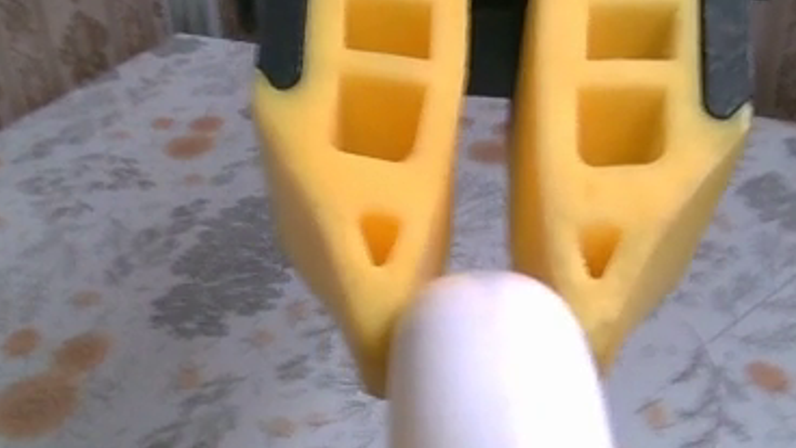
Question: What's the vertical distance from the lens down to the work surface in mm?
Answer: 305

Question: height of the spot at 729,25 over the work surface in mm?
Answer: 269

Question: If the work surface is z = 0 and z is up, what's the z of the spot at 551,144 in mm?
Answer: 259

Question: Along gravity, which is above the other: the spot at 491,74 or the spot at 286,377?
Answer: spot at 491,74

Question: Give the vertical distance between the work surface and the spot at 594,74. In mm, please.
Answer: 265

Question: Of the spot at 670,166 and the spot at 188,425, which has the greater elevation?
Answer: spot at 670,166

